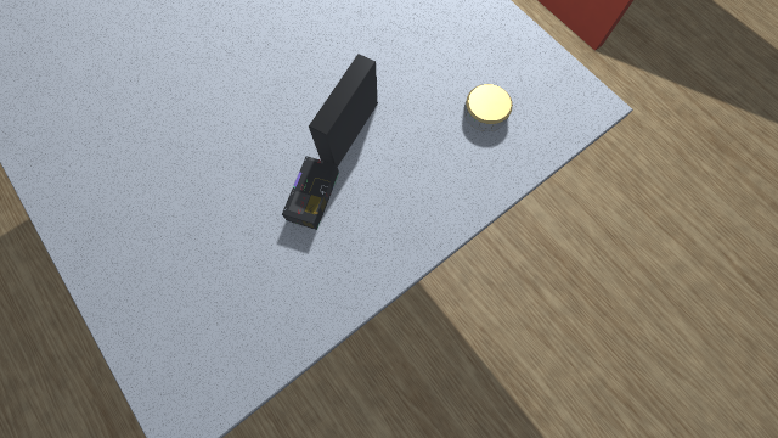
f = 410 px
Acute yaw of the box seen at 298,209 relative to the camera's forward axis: 17°
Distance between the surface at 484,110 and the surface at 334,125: 28.1 cm
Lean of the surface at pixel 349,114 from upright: 0°
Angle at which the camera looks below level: 72°
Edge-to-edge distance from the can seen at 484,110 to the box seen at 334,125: 16.4 cm
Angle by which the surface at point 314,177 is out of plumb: 90°
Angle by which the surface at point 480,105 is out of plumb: 90°
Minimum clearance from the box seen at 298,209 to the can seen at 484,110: 25.9 cm
